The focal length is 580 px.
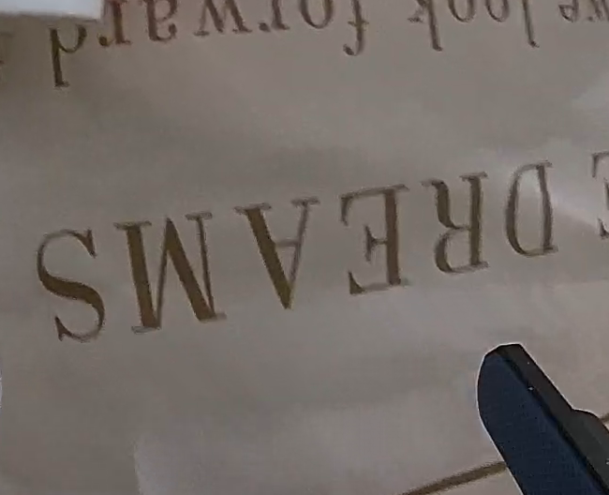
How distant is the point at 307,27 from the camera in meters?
0.14

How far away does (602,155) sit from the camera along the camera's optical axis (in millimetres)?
175

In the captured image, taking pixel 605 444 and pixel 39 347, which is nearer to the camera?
pixel 605 444

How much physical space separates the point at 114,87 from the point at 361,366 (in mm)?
101

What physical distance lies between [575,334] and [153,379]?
0.14 meters

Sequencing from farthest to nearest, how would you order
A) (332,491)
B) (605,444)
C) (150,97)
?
(332,491) > (150,97) > (605,444)

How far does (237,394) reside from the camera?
154 millimetres

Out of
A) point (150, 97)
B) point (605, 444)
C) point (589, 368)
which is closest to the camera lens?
point (605, 444)

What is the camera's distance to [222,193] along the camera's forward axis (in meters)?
0.14

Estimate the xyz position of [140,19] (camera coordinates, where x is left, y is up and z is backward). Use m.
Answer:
(0.040, 0.056, -0.129)

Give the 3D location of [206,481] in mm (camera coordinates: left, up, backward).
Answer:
(27, -69, -157)

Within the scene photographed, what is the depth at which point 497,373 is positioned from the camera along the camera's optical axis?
4.53 inches

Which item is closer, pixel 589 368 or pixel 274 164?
pixel 274 164

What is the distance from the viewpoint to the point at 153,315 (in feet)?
0.47

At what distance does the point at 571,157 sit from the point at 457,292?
5.8cm

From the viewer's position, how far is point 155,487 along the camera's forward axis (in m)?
0.15

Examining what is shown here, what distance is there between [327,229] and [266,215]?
0.055 ft

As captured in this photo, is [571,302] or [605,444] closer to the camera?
[605,444]

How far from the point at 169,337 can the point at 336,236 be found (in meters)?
0.05

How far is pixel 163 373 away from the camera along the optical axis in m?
0.15

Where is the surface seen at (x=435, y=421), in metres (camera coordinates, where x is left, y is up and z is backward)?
(-0.042, -0.055, -0.174)

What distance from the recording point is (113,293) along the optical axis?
0.14 metres

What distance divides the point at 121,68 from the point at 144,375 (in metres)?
0.08
